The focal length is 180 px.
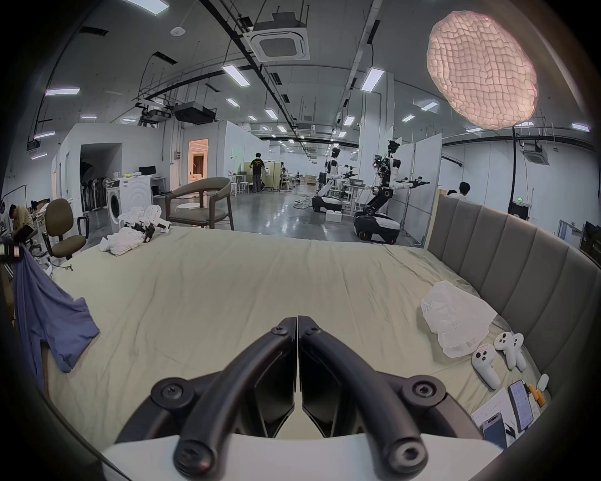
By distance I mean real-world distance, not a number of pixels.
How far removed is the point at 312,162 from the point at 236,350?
744.4 cm

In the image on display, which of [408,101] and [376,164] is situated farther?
[408,101]

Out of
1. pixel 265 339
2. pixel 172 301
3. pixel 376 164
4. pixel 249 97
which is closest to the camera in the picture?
pixel 265 339

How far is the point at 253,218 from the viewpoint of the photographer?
10.979ft

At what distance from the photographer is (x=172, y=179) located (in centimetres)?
582.8

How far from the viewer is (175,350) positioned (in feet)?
0.856

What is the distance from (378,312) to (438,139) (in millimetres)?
2776

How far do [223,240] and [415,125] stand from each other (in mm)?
8395

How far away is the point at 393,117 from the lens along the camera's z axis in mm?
4497

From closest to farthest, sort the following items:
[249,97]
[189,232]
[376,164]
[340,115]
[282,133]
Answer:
[189,232], [376,164], [249,97], [340,115], [282,133]

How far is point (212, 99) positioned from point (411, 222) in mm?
8007

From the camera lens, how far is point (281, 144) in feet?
22.298

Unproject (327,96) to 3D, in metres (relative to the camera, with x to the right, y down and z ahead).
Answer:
(1.066, -5.714, 5.490)

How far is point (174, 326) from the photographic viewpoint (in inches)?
12.61

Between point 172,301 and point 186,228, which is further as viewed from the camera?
point 186,228

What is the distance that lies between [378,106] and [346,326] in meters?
6.709

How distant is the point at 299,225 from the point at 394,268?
95.72 inches

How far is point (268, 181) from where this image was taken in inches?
275.58

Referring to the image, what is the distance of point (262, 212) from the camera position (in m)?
3.833

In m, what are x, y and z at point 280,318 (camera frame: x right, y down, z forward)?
(-0.049, 0.191, 0.409)

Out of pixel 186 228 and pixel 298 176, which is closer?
pixel 186 228

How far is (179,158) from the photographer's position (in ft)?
19.410

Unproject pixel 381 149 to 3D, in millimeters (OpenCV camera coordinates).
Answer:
(2646, -3004, 4953)
